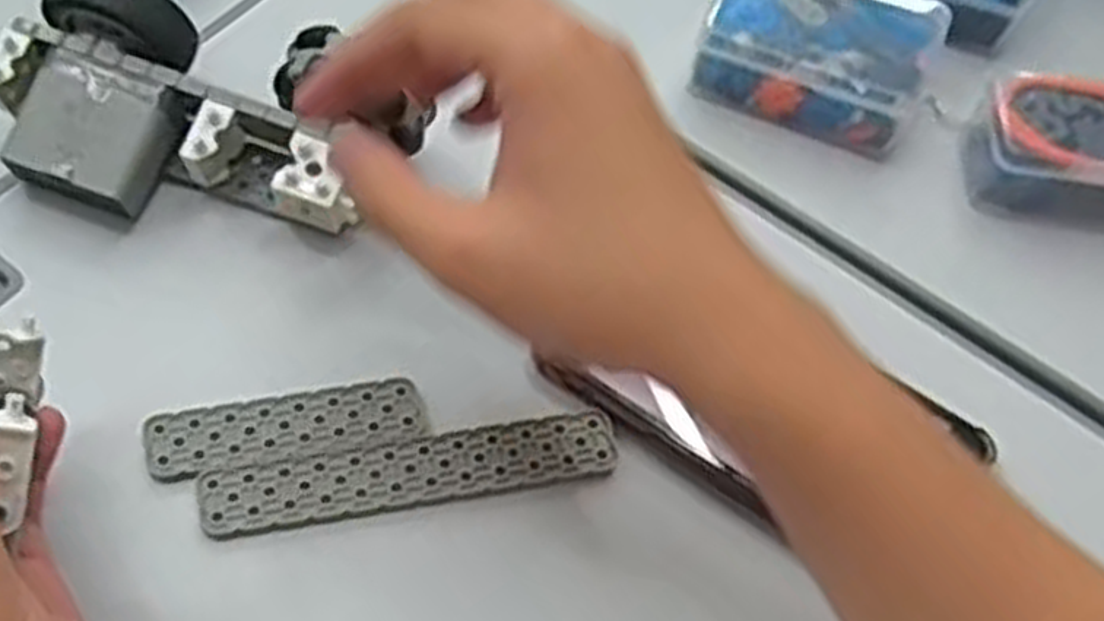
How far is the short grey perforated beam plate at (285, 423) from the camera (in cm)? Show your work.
Edge pixels: (143, 451), (422, 398)
Actual size: about 10.3 cm
Apparent size = sqrt((422 - 143)^2 + (451 - 398)^2) = 284 px
Focal length: about 1160 px
Distance from the camera = focal length * actual size / apparent size = 1160 * 10.3 / 284 = 42.1 cm
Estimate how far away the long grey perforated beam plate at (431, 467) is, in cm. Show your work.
Edge pixels: (197, 511), (614, 439)
Actual size: about 15.2 cm
Apparent size = sqrt((614 - 197)^2 + (511 - 439)^2) = 423 px
Distance from the camera = focal length * actual size / apparent size = 1160 * 15.2 / 423 = 41.7 cm
